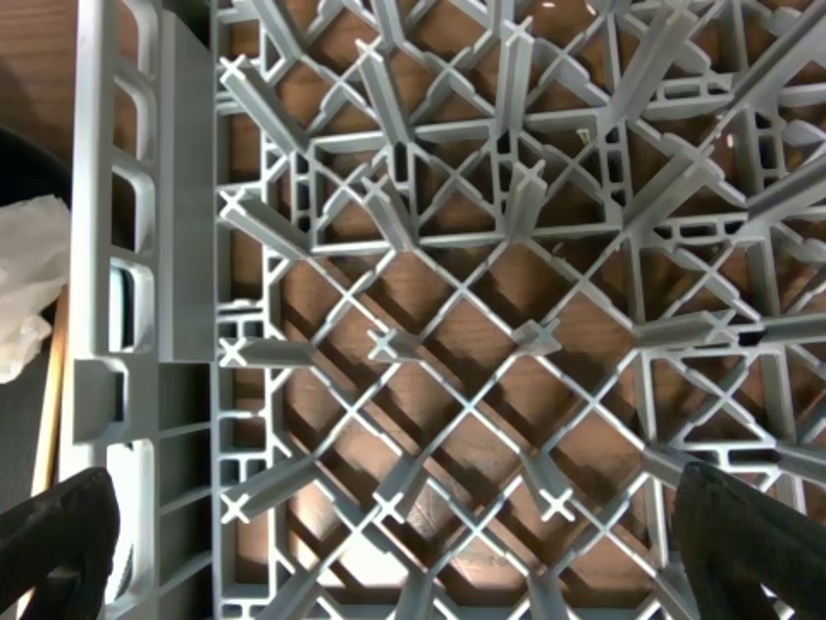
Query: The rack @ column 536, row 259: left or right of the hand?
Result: Right
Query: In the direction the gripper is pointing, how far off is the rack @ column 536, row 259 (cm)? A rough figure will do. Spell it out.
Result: Eighteen centimetres
